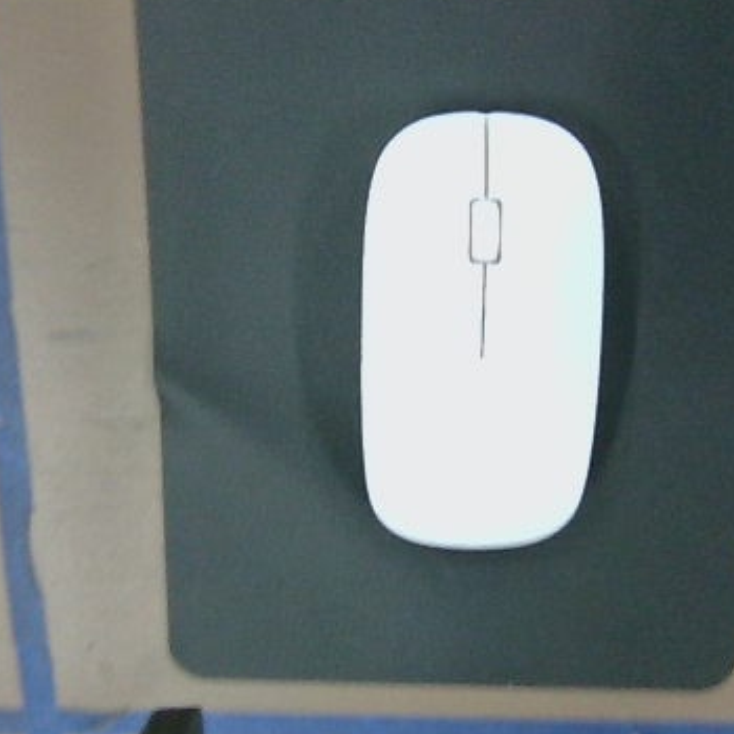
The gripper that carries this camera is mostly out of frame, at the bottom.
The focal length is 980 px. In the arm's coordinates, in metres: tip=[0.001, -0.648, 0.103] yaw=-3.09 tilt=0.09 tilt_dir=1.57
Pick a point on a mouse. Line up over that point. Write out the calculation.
Mouse: at (483, 219)
Going straight down, the gripper lands at: (471, 520)
Error right in the image ≈ 0.004 m
Error up in the image ≈ 0.079 m
Image right, in the arm's axes = (cos(yaw), sin(yaw)) = (cos(-3.09), sin(-3.09)) = (-0.999, -0.052)
Image up, in the arm's axes = (-sin(yaw), cos(yaw)) = (0.052, -0.999)
Move = error right × image right + error up × image up = 0.004 × (-0.999, -0.052) + 0.079 × (0.052, -0.999) = (0.000, -0.079) m
Target = tip + move = (0.001, -0.648) + (0.000, -0.079) = (0.001, -0.727) m
Distance to move = √(0.000² + (-0.079)²) = 0.079 m
Lined up already (within 0.02 m)? 0.079 ≥ 0.02, so no
